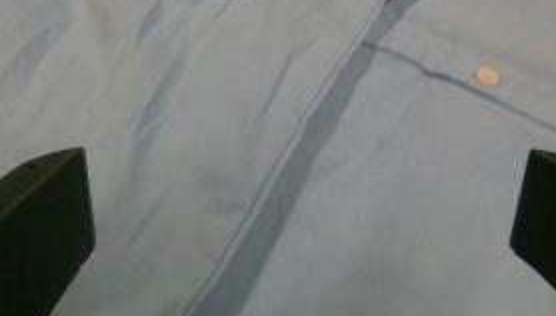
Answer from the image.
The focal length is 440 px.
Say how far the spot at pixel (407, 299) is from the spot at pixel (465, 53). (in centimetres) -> 13.9 centimetres
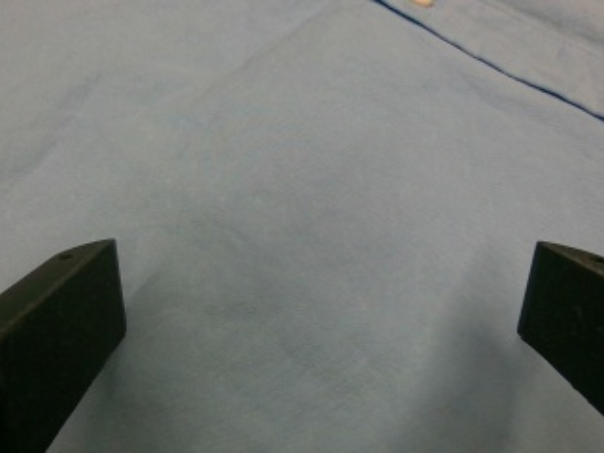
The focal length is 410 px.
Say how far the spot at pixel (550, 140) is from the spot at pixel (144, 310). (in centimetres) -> 14.5 centimetres
